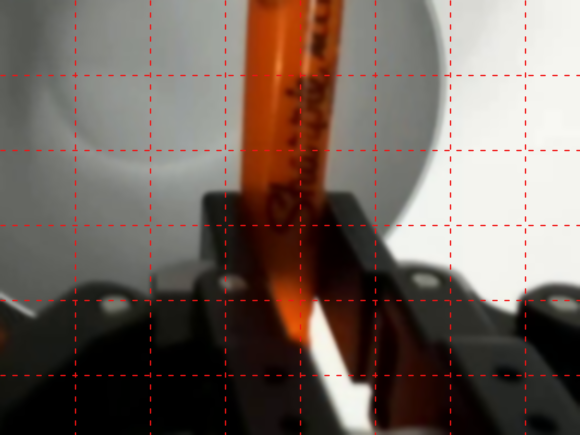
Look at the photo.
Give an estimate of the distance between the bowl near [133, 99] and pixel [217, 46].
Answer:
My estimate is 38 millimeters.
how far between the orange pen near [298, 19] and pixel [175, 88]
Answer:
Somewhere around 167 millimeters.
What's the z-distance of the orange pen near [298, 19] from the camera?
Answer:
It's about 150 millimeters away.
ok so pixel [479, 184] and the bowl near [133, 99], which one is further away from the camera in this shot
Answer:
Pixel [479, 184] is deeper.
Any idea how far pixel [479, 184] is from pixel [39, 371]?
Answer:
That's roughly 296 millimeters.
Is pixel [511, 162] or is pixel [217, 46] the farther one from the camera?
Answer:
My answer is pixel [511, 162].
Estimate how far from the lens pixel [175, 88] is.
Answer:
310 millimeters.
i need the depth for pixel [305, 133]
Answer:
Maybe 160 millimeters.
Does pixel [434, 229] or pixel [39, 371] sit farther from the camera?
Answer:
Looks like pixel [434, 229].
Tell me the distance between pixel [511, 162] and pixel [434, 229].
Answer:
Roughly 43 millimeters.
